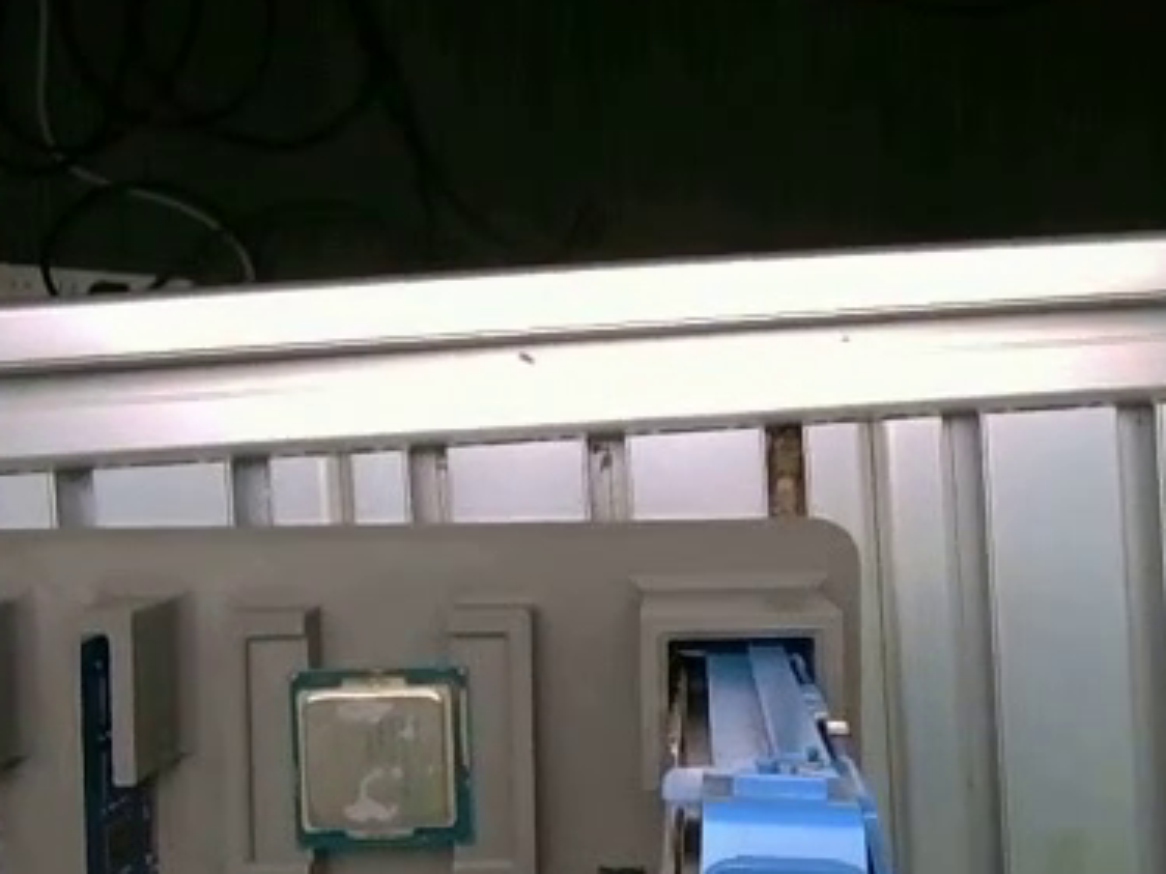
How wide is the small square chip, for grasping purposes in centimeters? The real width of the small square chip is roughly 3.5 centimeters.
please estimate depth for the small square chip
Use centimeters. The camera sees the small square chip at a depth of 25.6 centimeters.
